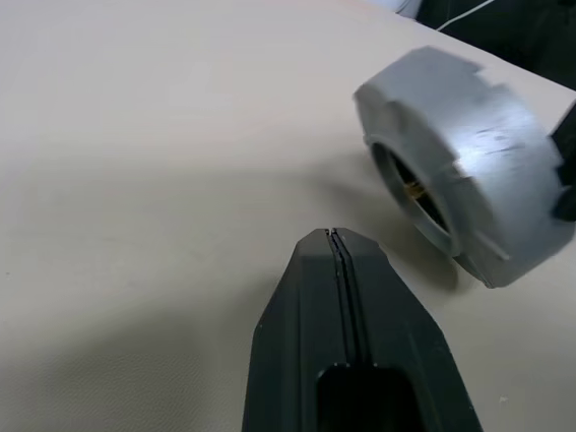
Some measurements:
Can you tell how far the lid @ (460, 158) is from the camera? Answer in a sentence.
That's 4.7 inches.

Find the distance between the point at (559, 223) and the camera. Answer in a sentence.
The depth is 4.8 inches.

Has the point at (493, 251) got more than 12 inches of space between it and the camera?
No

